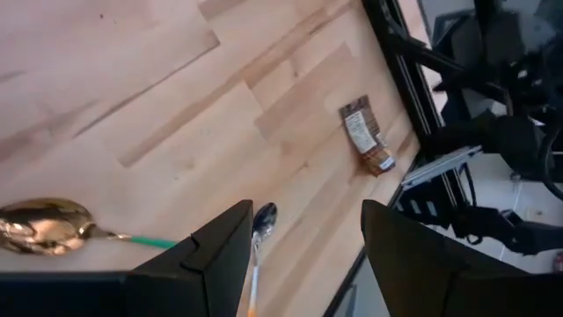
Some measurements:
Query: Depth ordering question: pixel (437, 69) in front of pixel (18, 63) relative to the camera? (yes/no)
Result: no
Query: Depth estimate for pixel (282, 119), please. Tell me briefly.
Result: Around 36 cm.
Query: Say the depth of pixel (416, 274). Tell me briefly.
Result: 7 cm or so.
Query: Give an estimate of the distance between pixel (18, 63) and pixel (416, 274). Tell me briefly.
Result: It's about 28 cm.
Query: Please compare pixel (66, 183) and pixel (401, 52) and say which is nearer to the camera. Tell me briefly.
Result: The nearer one is pixel (66, 183).
